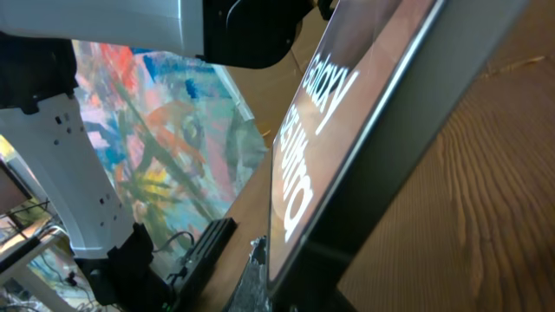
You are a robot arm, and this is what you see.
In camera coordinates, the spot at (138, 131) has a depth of 109.4 cm.
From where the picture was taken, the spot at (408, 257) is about 32.8 cm away.
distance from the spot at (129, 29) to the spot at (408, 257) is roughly 35.9 cm
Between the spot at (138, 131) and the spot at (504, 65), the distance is 113.8 cm.
